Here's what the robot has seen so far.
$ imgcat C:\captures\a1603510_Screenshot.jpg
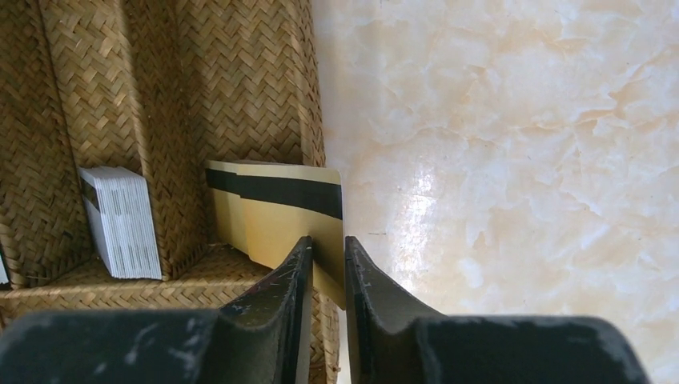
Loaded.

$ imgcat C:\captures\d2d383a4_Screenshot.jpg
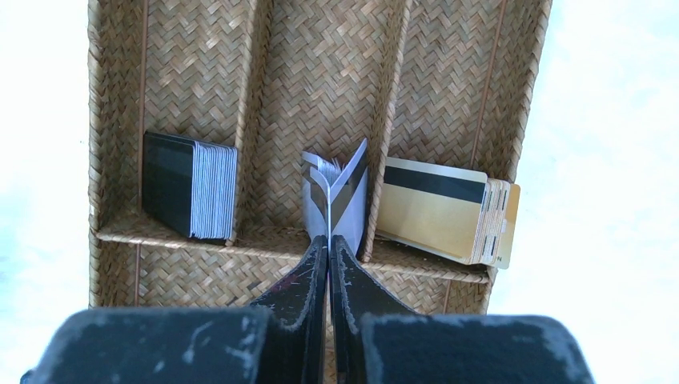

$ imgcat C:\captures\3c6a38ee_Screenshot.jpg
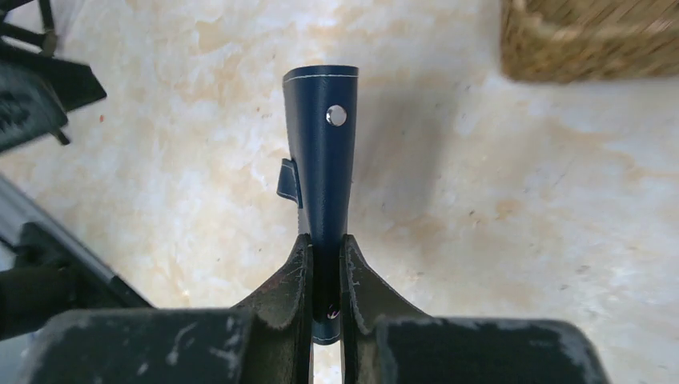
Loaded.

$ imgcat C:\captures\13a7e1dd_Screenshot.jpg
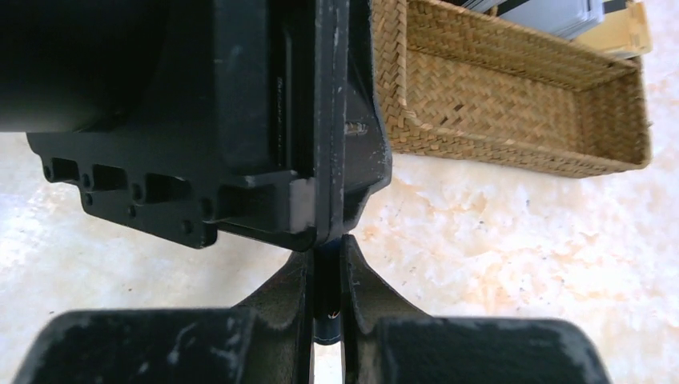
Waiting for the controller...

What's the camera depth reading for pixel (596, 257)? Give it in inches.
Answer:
13.9 inches
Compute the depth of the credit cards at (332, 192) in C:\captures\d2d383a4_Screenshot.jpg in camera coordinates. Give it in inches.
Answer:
7.4 inches
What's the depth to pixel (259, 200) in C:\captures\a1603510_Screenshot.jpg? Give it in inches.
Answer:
7.1 inches
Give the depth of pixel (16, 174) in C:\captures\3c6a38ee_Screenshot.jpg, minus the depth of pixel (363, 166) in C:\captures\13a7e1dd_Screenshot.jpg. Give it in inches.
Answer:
11.7 inches
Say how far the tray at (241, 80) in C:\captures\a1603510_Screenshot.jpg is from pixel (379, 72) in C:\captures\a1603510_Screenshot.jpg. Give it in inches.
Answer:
3.5 inches
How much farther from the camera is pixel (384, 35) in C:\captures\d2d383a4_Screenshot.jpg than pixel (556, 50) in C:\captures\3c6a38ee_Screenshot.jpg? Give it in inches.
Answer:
4.2 inches
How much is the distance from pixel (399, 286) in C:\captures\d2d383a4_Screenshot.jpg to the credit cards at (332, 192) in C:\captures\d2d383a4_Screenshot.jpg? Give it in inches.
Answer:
5.3 inches
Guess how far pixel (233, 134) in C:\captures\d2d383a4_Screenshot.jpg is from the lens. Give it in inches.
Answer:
10.0 inches
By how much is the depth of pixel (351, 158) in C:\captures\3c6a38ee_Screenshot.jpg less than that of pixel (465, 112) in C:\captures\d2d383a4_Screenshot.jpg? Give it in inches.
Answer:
5.5 inches
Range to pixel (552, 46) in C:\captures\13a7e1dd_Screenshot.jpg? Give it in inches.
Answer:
11.8 inches
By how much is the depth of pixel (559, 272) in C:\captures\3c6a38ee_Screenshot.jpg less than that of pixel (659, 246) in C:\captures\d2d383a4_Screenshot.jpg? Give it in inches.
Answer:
4.4 inches
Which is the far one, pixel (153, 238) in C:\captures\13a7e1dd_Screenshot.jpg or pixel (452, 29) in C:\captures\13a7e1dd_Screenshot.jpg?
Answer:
Pixel (452, 29) in C:\captures\13a7e1dd_Screenshot.jpg
